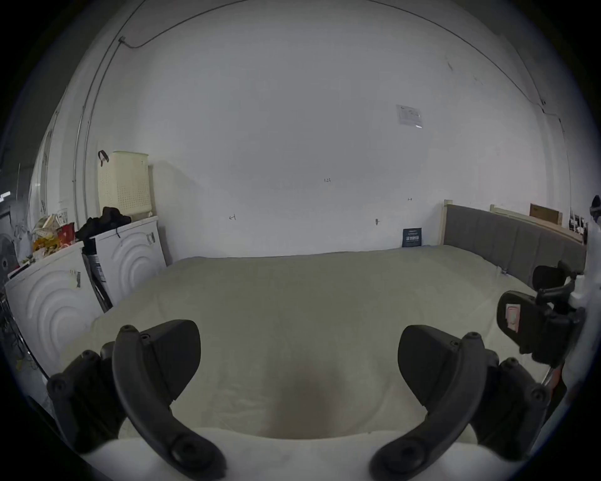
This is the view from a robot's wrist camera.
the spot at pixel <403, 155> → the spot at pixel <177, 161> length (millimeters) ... 1634
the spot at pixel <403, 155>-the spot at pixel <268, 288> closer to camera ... spot at pixel <268, 288>
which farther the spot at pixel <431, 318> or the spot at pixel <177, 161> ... spot at pixel <177, 161>
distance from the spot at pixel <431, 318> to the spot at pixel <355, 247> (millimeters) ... 778
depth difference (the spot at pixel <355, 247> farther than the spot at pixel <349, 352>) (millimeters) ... 803
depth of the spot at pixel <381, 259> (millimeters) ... 954
